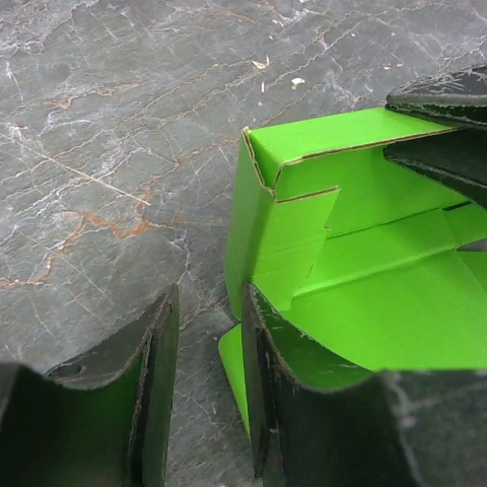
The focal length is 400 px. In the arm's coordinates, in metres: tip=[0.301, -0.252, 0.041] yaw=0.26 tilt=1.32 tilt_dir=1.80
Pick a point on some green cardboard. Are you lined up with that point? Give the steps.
Green cardboard: at (347, 238)
Spot straight below the gripper: (201, 317)
Gap right in the picture ≈ 0.067 m
Gap up in the picture ≈ 0.036 m
Picture right, in the arm's axes = (cos(yaw), sin(yaw)) = (cos(0.26), sin(0.26)) = (0.966, 0.257)
Picture up, in the arm's axes = (-sin(yaw), cos(yaw)) = (-0.257, 0.966)
Move = gap right × picture right + gap up × picture up = 0.067 × (0.966, 0.257) + 0.036 × (-0.257, 0.966) = (0.055, 0.052) m
Target = tip + move = (0.301, -0.252) + (0.055, 0.052) = (0.356, -0.200) m
Length of the move = √(0.055² + 0.052²) = 0.076 m
Lined up (within 0.02 m)? 0.076 ≥ 0.02, so no
